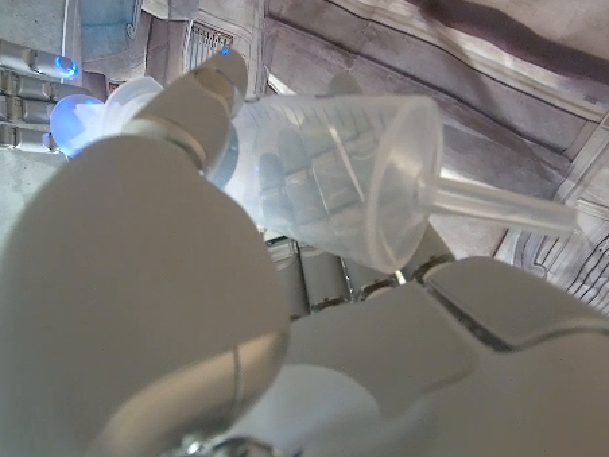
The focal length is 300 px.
Not the pixel distance, the real one: how far is the spot at column 563, row 128 from the spot at column 581, row 78? A rough figure will do. Don't use digits.
Six centimetres
Report the depth value at the spot at column 563, row 128. A rough figure will do. Don't use digits.
Forty-five centimetres
Which is farther out, the spot at column 105, row 62 or the spot at column 580, row 260?
The spot at column 105, row 62
depth of the spot at column 278, row 61
A rough figure will do. Don't use digits.
Fifty-five centimetres
Checking: how far is the spot at column 581, row 68 from my camera right now? A rough figure will do. Don't use digits.
Forty-two centimetres
quick q: the spot at column 581, row 78 under 90 centimetres from the cam?
Yes
what is distance of the spot at column 582, row 113 to the camera
A rough figure will do. Don't use digits.
Forty-four centimetres
